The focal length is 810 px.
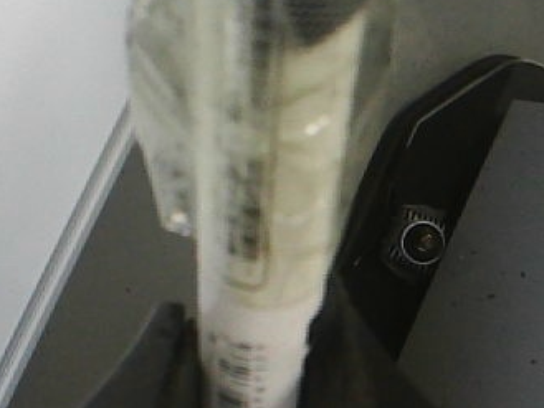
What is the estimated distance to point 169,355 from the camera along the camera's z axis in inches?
4.09

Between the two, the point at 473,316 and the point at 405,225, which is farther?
the point at 405,225

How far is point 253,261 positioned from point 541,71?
0.974 meters

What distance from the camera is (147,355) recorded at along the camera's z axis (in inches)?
4.09

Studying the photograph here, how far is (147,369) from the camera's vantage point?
0.328 ft

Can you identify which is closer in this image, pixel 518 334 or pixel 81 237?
pixel 81 237

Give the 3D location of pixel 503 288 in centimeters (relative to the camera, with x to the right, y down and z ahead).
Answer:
(21.7, 7.9, 76.8)

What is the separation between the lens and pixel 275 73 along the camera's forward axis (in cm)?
7.7

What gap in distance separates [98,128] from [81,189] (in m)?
0.031

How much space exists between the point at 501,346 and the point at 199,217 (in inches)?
27.01

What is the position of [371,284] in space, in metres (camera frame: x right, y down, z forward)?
(0.117, 0.095, 0.962)

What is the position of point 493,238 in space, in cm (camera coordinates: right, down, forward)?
(22.1, 3.4, 81.7)

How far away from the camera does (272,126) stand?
81 millimetres

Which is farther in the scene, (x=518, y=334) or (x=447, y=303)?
(x=447, y=303)

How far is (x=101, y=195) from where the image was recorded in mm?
398

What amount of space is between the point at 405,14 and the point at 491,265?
446 mm

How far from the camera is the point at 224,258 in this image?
94 millimetres

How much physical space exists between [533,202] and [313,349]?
0.714 metres

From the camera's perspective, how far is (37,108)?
34.8cm

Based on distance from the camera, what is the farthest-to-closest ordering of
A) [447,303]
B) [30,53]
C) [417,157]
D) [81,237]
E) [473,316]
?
[417,157] → [447,303] → [473,316] → [81,237] → [30,53]

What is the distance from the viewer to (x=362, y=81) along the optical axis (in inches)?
3.27

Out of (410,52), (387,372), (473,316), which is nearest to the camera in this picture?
(387,372)
